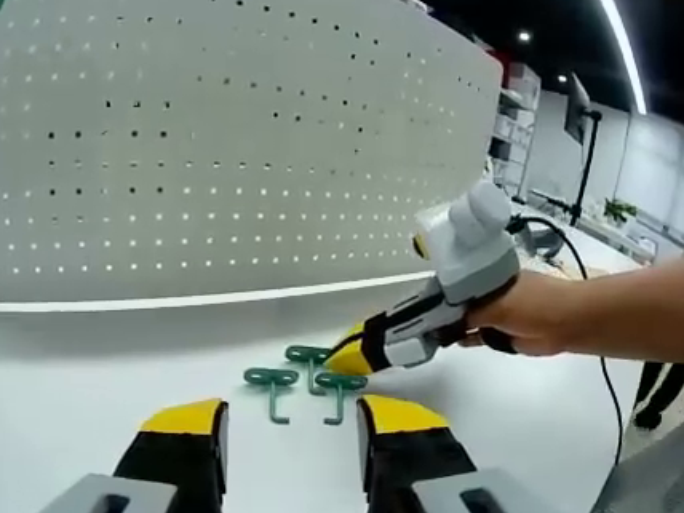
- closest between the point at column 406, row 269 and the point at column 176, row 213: the point at column 176, row 213
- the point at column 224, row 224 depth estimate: 0.32m
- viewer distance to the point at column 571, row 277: 0.72m
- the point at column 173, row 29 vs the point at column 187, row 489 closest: the point at column 187, row 489
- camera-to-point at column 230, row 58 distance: 0.25m
